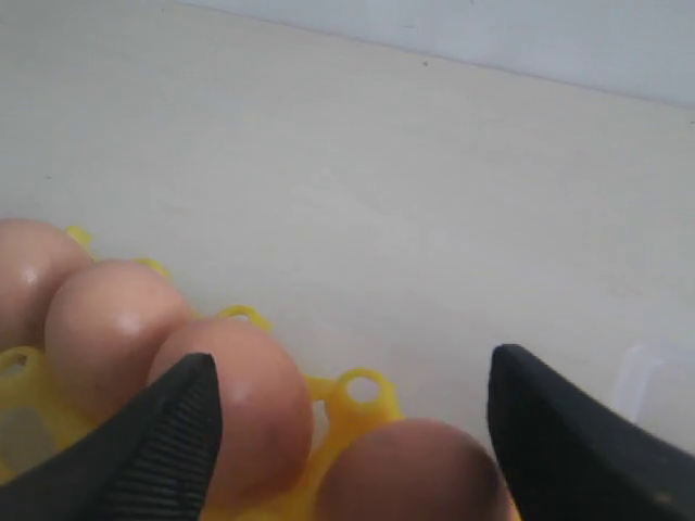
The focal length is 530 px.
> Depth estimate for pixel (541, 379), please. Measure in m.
0.097 metres
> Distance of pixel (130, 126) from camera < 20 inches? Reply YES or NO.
YES
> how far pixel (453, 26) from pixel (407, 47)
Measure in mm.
40 millimetres
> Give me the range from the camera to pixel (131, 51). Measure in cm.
43.0 centimetres
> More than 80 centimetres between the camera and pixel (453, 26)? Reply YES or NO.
NO
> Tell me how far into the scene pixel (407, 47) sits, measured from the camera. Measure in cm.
39.2 centimetres
